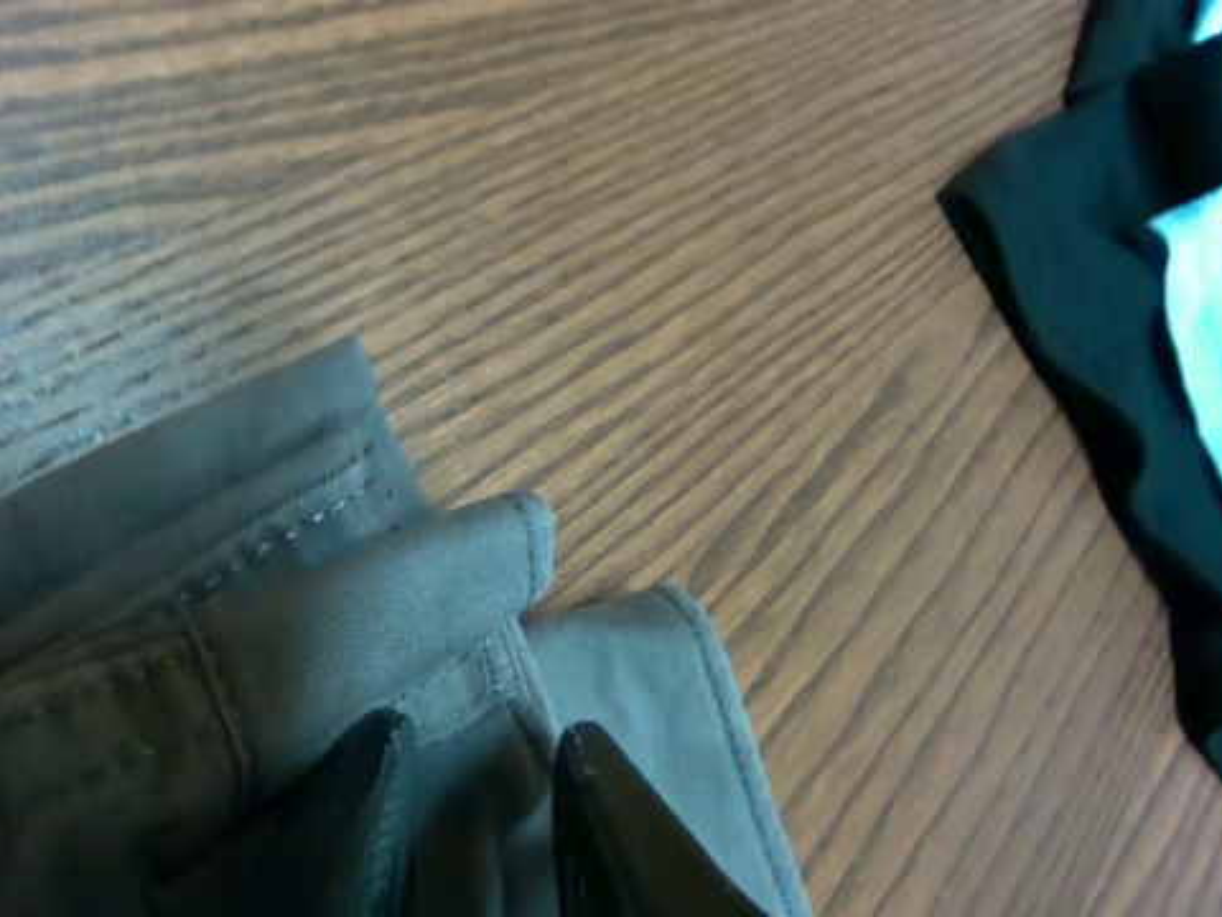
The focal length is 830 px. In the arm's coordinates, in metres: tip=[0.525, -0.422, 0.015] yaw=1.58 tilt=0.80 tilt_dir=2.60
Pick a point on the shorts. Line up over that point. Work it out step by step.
Shorts: pixel (54, 689)
Going straight down, the gripper lands at: (434, 740)
Error right in the picture ≈ -0.044 m
Error up in the picture ≈ 0.007 m
Picture right, in the arm's axes = (cos(yaw), sin(yaw)) = (cos(1.58), sin(1.58)) = (-0.009, 1.000)
Picture up, in the arm's axes = (-sin(yaw), cos(yaw)) = (-1.000, -0.009)
Move = error right × picture right + error up × picture up = -0.044 × (-0.009, 1.000) + 0.007 × (-1.000, -0.009) = (-0.007, -0.044) m
Target = tip + move = (0.525, -0.422) + (-0.007, -0.044) = (0.518, -0.466) m
Distance to move = √((-0.007)² + (-0.044)²) = 0.045 m
Lined up to begin with (within 0.02 m)? 0.045 ≥ 0.02, so no
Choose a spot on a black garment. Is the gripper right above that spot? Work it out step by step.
Black garment: pixel (1123, 306)
Going straight down, the gripper lands at: (434, 740)
Error right in the picture ≈ 0.185 m
Error up in the picture ≈ 0.096 m
Picture right, in the arm's axes = (cos(yaw), sin(yaw)) = (cos(1.58), sin(1.58)) = (-0.009, 1.000)
Picture up, in the arm's axes = (-sin(yaw), cos(yaw)) = (-1.000, -0.009)
Move = error right × picture right + error up × picture up = 0.185 × (-0.009, 1.000) + 0.096 × (-1.000, -0.009) = (-0.098, 0.184) m
Target = tip + move = (0.525, -0.422) + (-0.098, 0.184) = (0.427, -0.238) m
Distance to move = √((-0.098)² + 0.184²) = 0.208 m
Lined up (within 0.02 m)? 0.208 ≥ 0.02, so no
